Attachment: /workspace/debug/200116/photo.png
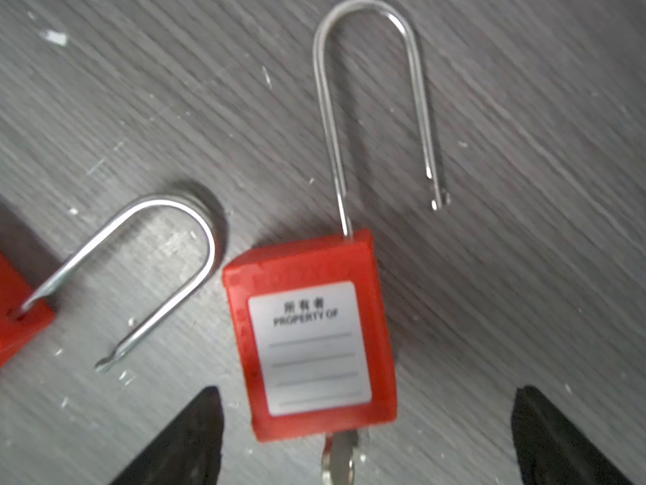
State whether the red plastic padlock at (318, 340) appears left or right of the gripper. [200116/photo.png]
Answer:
left
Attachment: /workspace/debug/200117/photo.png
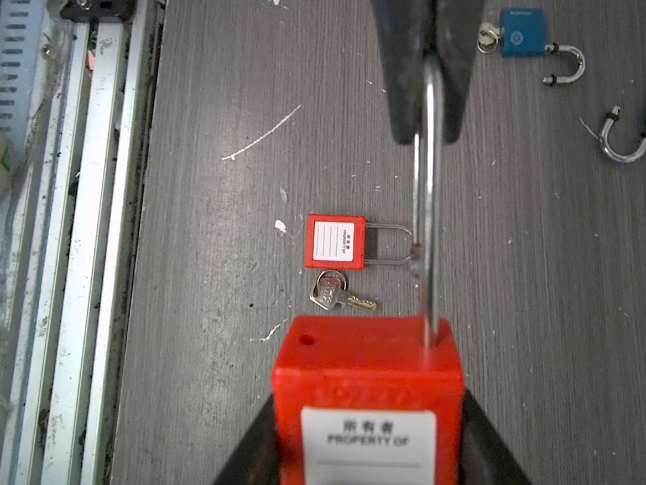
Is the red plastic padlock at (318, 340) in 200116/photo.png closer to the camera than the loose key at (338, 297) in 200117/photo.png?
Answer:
yes
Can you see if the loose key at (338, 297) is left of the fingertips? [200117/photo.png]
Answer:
yes
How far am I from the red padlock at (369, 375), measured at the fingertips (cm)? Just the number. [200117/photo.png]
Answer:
3
